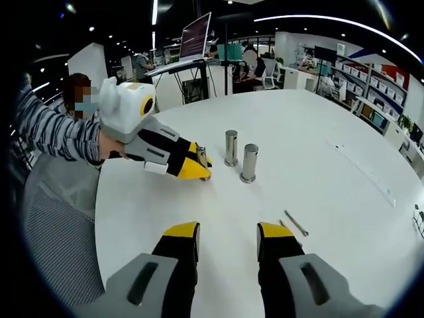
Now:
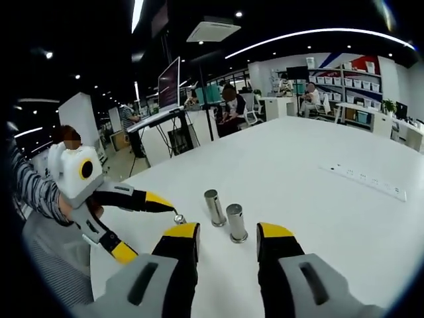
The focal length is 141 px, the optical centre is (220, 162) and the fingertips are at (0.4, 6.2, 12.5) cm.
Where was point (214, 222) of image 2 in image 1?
[227, 162]
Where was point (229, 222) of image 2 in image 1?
[243, 161]
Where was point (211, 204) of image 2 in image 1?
[229, 143]
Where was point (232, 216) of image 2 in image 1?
[249, 154]
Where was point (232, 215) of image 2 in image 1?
[250, 152]
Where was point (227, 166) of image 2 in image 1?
[242, 118]
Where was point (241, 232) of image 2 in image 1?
[250, 174]
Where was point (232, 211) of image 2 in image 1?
[249, 148]
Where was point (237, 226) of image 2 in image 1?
[248, 167]
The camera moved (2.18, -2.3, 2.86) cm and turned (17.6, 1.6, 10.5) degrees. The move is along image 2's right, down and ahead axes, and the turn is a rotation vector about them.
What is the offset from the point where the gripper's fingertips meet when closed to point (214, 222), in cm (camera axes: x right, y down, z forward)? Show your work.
Same point in image 1: (227, 162)
Lens distortion: too large to triangulate
Depth by eye ≈ 21.3 cm
Right of the camera ≈ -1.0 cm
Down from the camera ≈ 9.9 cm
Offset = (right, down, depth) − fingertips = (-1.0, 9.9, 21.3) − (0.4, 6.2, 12.5) = (-1.4, 3.7, 8.8) cm
If I closed now, would that point be between the fingertips? no
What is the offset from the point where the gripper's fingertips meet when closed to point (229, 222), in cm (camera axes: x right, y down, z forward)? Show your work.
Same point in image 1: (243, 161)
Lens distortion: too large to triangulate
Depth by eye ≈ 16.4 cm
Right of the camera ≈ 1.1 cm
Down from the camera ≈ 7.5 cm
Offset = (right, down, depth) − fingertips = (1.1, 7.5, 16.4) − (0.4, 6.2, 12.5) = (0.7, 1.3, 3.9) cm
If I closed now, would that point be between the fingertips? no
